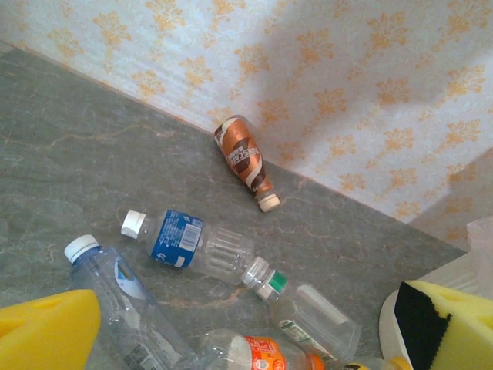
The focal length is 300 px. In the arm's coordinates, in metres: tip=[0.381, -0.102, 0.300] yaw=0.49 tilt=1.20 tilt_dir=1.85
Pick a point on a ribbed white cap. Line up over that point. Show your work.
Ribbed white cap: pixel (132, 223)
Where the gripper would land: below the image
Offset right in the image: about -0.028 m
Offset up in the image: about 0.161 m
Image right, in the arm's axes = (cos(yaw), sin(yaw)) = (cos(0.49), sin(0.49)) = (0.882, 0.471)
Image up, in the arm's axes = (-sin(yaw), cos(yaw)) = (-0.471, 0.882)
Move = offset right * image right + offset up * image up = -0.028 * (0.882, 0.471) + 0.161 * (-0.471, 0.882) = (-0.101, 0.129) m
Goal = tip + move = (0.381, -0.102) + (-0.101, 0.129) = (0.280, 0.027) m
Length of the move = sqrt((-0.101)^2 + 0.129^2) = 0.164 m
Lined up before moving (within 0.02 m)? 0.164 >= 0.02, so no
